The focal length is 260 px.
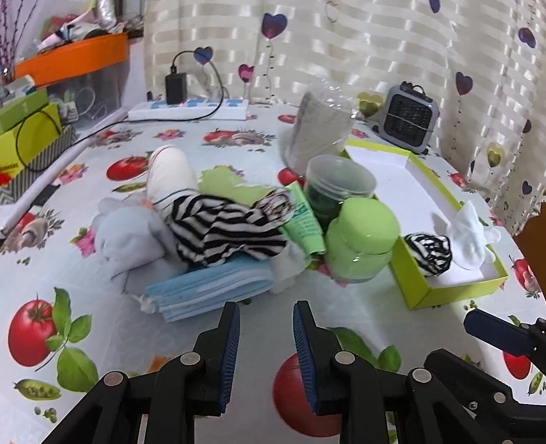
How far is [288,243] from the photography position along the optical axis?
0.710 feet

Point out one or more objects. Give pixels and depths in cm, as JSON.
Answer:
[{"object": "white roll", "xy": [171, 173], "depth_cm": 22.5}, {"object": "folded blue cloth", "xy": [210, 289], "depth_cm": 15.5}, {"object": "green jar", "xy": [364, 239], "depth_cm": 17.9}, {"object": "rolled striped sock", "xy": [429, 252], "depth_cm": 22.3}, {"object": "white cloth", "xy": [468, 231], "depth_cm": 22.8}, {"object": "lime-green box", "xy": [451, 289], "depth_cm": 18.5}]

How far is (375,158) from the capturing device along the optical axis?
1.336 feet

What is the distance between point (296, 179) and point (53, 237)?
1.021 ft

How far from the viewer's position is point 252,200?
0.696 ft

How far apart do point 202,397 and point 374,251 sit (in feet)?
0.531

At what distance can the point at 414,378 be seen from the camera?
0.061 metres

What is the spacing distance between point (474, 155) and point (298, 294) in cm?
64.8

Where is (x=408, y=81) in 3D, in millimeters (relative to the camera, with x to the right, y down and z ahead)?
(352, -372, 526)

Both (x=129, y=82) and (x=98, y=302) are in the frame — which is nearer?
(x=98, y=302)

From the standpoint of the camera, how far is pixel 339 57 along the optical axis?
19.78 inches

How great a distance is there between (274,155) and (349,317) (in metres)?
0.262

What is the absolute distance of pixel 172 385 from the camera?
0.059m

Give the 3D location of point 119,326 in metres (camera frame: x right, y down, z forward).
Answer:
(-0.117, 0.078, 0.159)

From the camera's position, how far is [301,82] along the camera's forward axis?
554 millimetres

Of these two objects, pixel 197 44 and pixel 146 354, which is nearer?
pixel 146 354

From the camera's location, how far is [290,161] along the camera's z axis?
338 millimetres

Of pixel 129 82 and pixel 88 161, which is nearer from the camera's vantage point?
pixel 88 161
